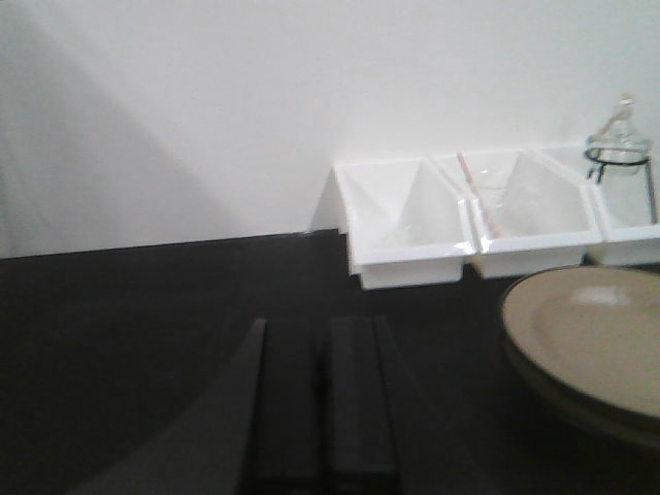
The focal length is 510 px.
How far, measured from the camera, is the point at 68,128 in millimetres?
774

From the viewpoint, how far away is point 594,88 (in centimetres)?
80.2

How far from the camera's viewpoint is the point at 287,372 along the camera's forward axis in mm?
97

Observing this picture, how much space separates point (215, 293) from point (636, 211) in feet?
2.074

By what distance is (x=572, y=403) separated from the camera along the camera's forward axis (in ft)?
1.311

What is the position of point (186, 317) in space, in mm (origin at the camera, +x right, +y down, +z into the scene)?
(-168, 117, 654)

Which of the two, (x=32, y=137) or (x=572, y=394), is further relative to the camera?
(x=32, y=137)

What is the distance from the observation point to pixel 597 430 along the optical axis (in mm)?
391

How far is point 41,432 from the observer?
0.494m

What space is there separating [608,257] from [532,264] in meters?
0.101

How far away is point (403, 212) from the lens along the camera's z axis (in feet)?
2.774

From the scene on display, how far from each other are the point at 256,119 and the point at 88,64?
0.817ft

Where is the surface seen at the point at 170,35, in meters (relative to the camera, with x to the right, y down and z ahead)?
(-0.209, -0.271, 0.731)

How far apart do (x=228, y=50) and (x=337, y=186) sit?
0.254 meters

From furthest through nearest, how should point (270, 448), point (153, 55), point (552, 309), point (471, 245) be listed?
point (153, 55), point (471, 245), point (552, 309), point (270, 448)

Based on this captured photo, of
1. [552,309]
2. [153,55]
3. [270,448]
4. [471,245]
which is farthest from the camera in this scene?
[153,55]

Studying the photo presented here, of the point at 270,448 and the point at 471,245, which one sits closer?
the point at 270,448

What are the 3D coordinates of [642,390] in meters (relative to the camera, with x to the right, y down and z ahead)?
(0.265, 0.134, 0.419)

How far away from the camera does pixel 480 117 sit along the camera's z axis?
0.809 metres

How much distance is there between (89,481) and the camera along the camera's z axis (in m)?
0.435

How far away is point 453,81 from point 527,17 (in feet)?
0.442

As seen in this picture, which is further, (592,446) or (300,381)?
(592,446)

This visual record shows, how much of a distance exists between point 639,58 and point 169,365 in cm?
80.7
